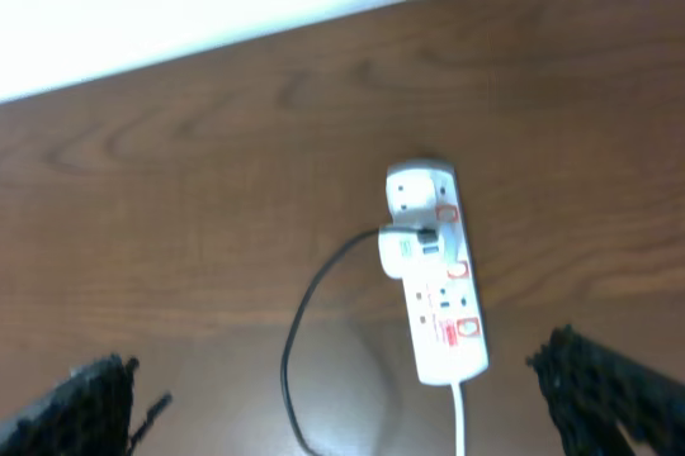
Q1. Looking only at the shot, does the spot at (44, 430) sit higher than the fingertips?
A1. no

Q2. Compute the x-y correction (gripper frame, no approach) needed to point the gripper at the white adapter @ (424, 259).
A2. right 9.1 cm, then down 10.9 cm

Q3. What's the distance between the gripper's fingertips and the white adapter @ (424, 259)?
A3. around 28.9 cm

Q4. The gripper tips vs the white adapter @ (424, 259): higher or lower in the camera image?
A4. lower

